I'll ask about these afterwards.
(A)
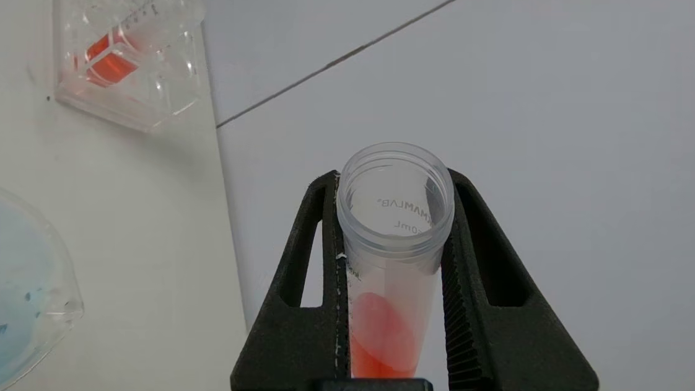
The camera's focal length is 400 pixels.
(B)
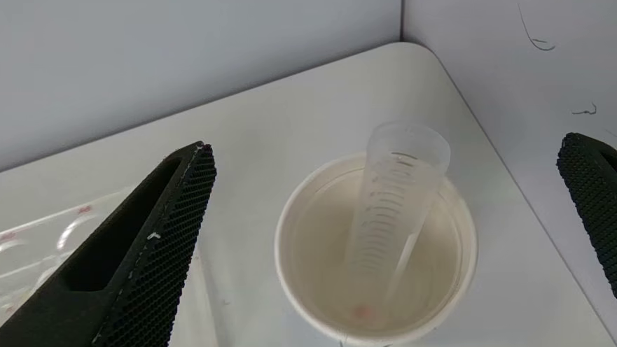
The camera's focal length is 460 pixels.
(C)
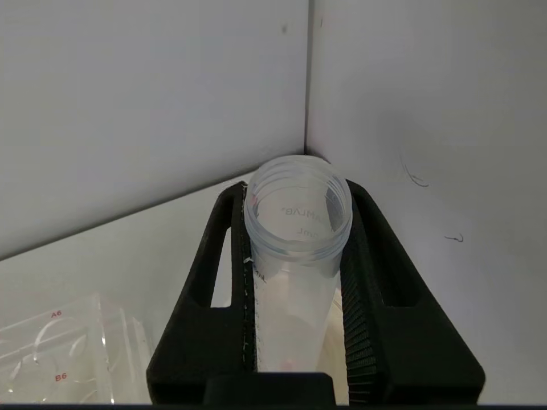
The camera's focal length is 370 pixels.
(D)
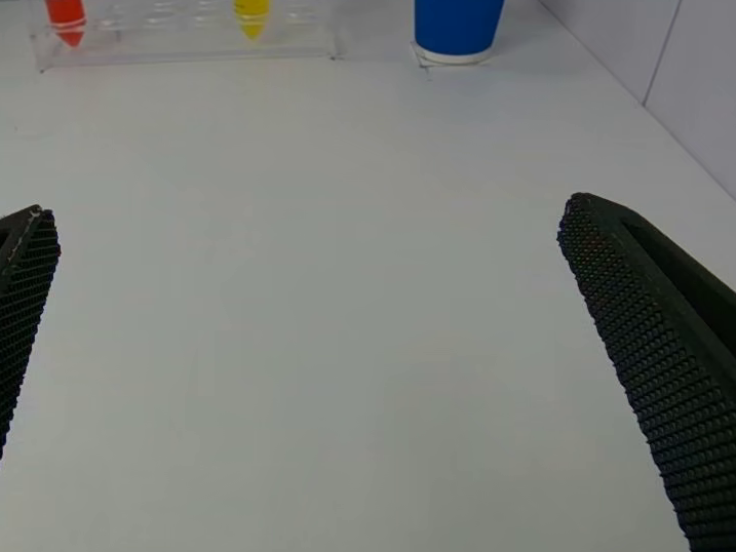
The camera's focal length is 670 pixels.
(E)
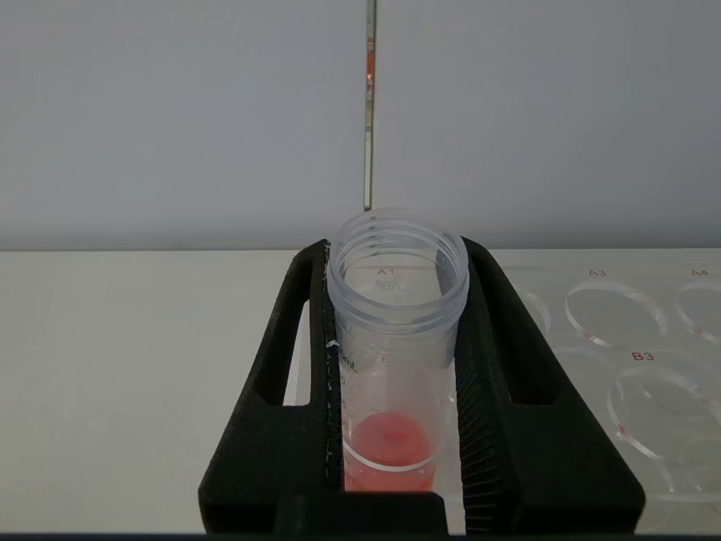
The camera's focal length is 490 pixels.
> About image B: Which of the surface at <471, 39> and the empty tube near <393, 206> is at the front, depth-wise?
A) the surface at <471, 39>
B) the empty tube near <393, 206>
B
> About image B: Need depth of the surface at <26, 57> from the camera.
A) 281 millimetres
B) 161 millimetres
A
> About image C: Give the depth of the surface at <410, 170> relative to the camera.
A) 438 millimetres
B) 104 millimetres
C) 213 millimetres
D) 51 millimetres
C
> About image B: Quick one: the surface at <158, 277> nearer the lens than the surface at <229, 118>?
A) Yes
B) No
A
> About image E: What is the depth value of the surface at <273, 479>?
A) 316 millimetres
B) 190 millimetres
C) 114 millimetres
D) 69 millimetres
D
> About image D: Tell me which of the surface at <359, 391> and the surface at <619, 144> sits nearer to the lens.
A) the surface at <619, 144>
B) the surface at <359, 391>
B
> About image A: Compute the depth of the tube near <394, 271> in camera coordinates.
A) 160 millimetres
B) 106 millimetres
B
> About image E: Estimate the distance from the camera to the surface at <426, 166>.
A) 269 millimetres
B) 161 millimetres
A
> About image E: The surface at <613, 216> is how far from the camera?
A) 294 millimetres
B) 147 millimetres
A
